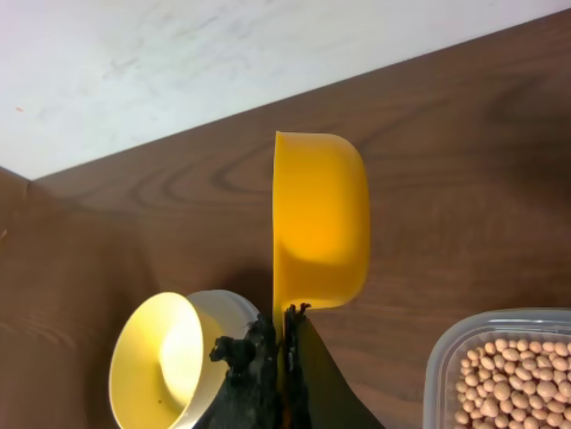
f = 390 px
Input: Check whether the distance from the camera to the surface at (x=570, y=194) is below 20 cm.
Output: No.
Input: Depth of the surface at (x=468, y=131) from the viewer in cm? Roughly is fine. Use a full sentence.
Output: The distance between the camera and the surface at (x=468, y=131) comes out to 35 cm.
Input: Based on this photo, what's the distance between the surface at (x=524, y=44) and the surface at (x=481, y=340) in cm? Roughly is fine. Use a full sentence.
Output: distance from the surface at (x=524, y=44) to the surface at (x=481, y=340) is roughly 28 cm
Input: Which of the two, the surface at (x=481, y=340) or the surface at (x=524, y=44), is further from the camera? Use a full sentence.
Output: Of the pair the surface at (x=481, y=340) and the surface at (x=524, y=44), the one farther out is the surface at (x=524, y=44).
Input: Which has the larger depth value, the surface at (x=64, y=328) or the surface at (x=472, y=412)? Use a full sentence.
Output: Between the surface at (x=64, y=328) and the surface at (x=472, y=412), the greater distance from the camera belongs to the surface at (x=64, y=328).
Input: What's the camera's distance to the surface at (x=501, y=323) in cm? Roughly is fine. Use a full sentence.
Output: The camera depth at the surface at (x=501, y=323) is 21 cm.
